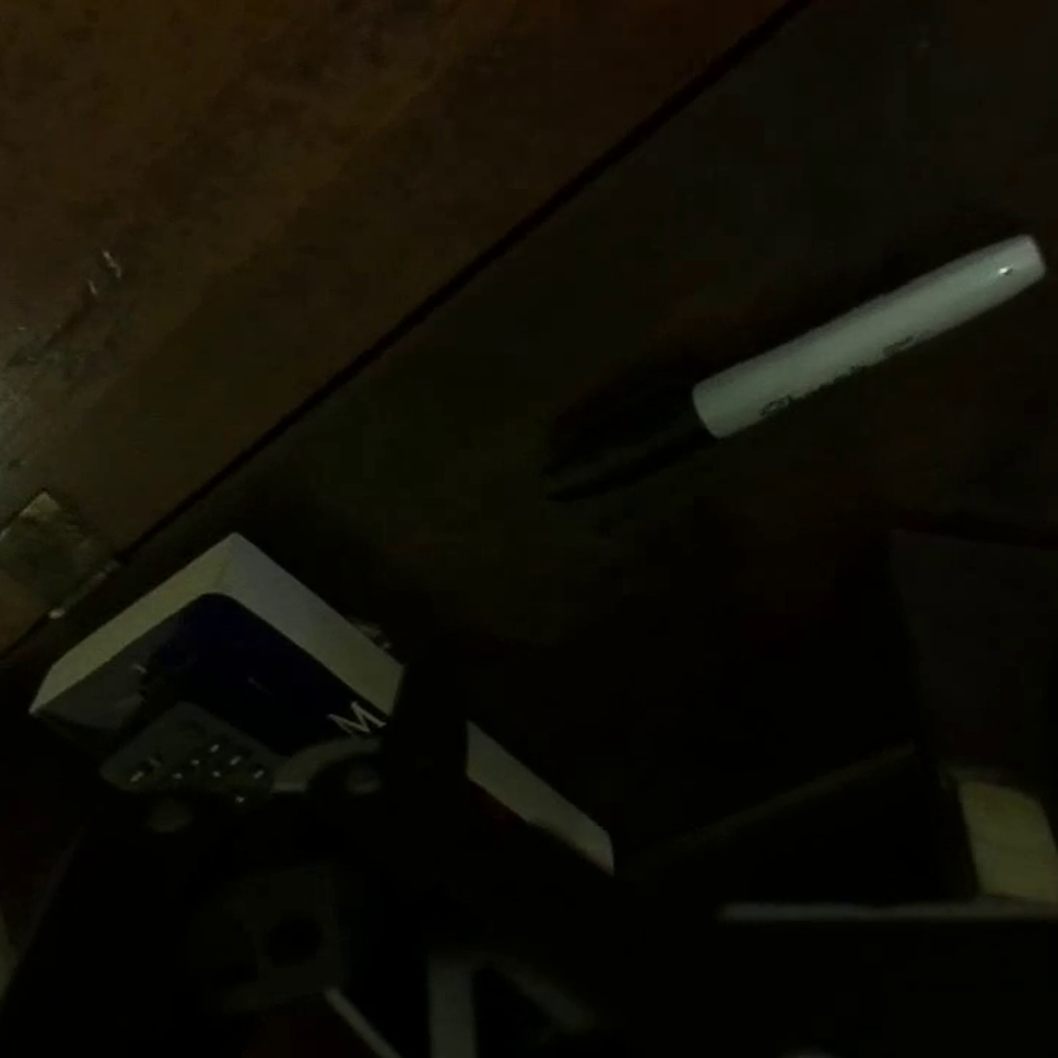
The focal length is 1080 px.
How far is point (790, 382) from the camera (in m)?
0.272
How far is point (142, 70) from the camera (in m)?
0.263
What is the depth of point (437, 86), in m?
0.255
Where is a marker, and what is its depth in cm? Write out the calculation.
Pixel: (974, 282)
Opposite edges: (551, 483), (1038, 256)
Span in the image = √((1038 − 551)² + (483 − 256)²) = 537 px
True span ≈ 13.4 cm
Depth = focal length × true span / span in the image = 1080 × 13.4 / 537 = 26.9 cm
